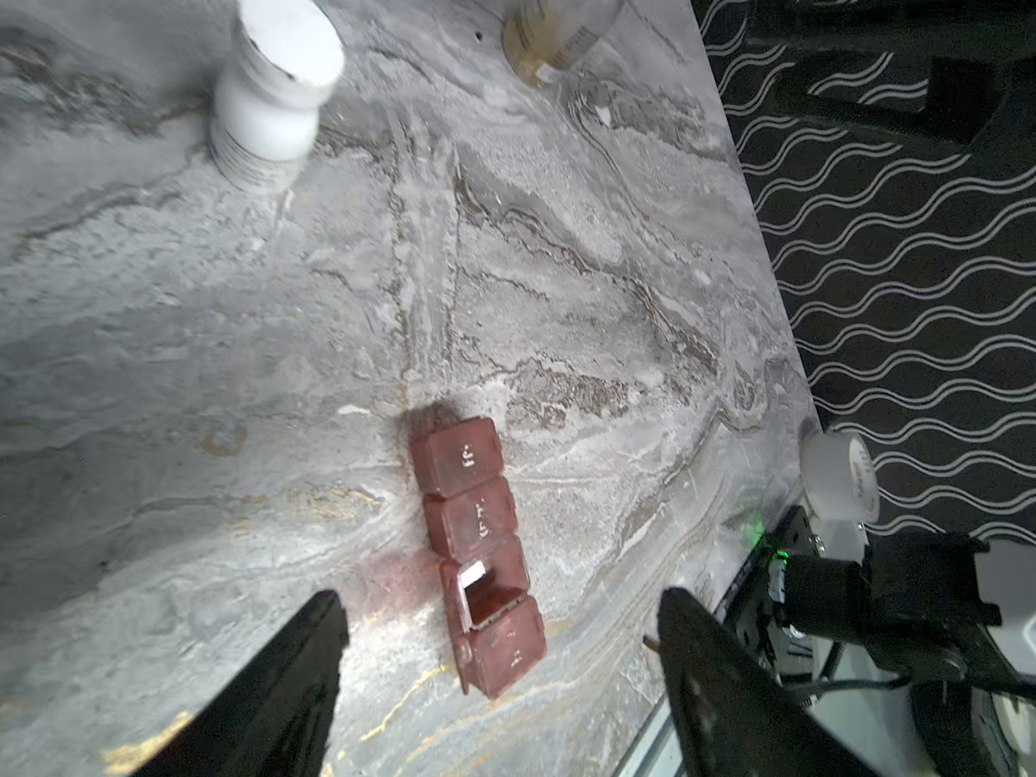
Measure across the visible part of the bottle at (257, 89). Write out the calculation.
True size: about 3.5 cm
Edge pixels: (219, 79), (318, 106)
Apparent size = sqrt((318 - 219)^2 + (106 - 79)^2) = 103 px
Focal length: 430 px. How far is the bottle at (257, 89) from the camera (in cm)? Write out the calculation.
Distance = focal length * true size / apparent size = 430 * 3.5 / 103 = 14.6 cm
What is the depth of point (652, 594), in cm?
30.9
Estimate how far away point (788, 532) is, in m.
0.44
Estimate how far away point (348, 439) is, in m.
0.20
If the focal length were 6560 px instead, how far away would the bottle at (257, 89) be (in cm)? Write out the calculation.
Distance = focal length * true size / apparent size = 6560 * 3.5 / 103 = 222.9 cm
